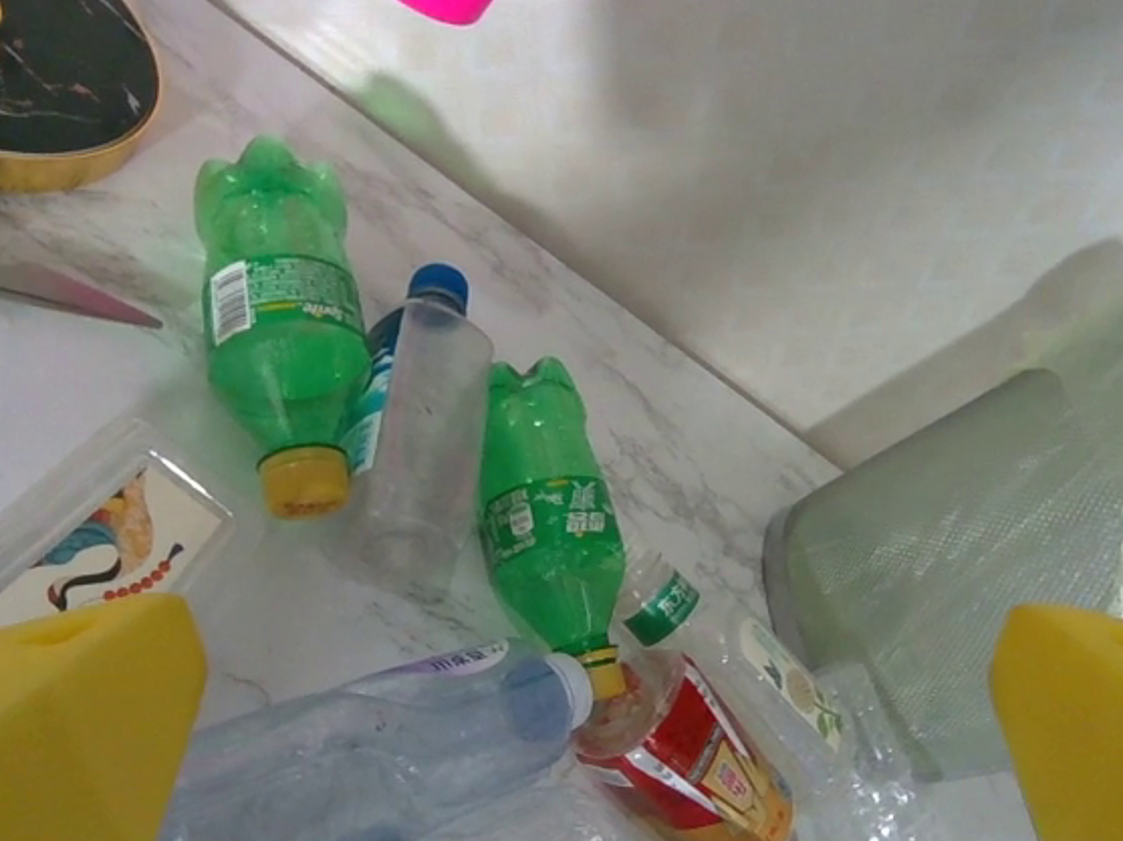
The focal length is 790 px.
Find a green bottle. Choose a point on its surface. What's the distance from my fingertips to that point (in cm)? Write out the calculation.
Where the fingertips would meet: at (596, 642), depth ≈ 9.5 cm
Green bottle: at (283, 313), depth ≈ 29.0 cm
Ahead = object depth − fingertip depth = 29.0 − 9.5 = 19.5 cm
Right of the fingertips ≈ -11.3 cm
Down from the fingertips ≈ -6.0 cm
Straight-line distance = √(ahead² + right² + down²) = √(19.5² + (-11.3)² + (-6.0)²) = 23.3 cm
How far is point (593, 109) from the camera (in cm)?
49.1
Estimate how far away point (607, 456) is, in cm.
49.3
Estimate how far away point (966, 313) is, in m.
0.62
